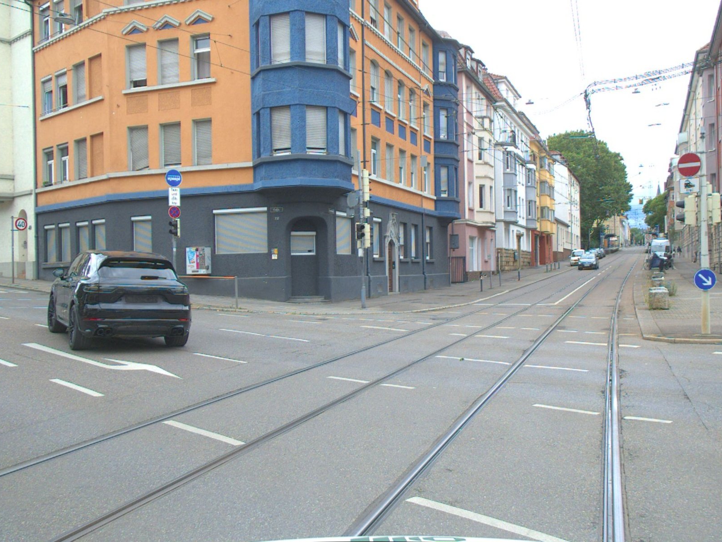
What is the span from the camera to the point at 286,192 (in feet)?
90.6

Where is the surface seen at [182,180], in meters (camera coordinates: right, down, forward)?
(-6.26, -3.02, 25.73)

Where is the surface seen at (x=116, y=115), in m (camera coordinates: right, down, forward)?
(-10.40, -6.30, 31.13)

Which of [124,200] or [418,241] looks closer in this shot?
[124,200]

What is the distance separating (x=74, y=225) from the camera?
33777 mm

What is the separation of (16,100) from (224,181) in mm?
15535

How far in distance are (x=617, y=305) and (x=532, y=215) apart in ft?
164

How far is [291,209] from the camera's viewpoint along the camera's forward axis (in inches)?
1109

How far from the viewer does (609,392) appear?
918 centimetres

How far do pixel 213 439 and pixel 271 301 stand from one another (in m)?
21.3

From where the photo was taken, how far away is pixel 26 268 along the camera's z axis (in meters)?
37.8

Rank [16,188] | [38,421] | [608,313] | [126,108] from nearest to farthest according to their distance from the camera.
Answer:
[38,421]
[608,313]
[126,108]
[16,188]

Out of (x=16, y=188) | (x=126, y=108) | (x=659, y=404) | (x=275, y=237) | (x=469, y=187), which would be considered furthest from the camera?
(x=469, y=187)

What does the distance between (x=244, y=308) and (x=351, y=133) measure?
34.9 feet

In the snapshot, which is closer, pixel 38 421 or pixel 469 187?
pixel 38 421

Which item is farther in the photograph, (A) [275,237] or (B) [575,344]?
(A) [275,237]

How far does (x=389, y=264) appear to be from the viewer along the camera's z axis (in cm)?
3600

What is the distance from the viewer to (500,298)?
31.8 metres

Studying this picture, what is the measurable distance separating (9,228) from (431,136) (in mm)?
23527

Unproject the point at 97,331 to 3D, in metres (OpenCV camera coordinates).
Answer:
(-4.17, 0.91, 11.58)

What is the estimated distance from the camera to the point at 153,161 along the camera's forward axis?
30.4m

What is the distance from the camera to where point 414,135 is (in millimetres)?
39626

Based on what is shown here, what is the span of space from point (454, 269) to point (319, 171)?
988 inches
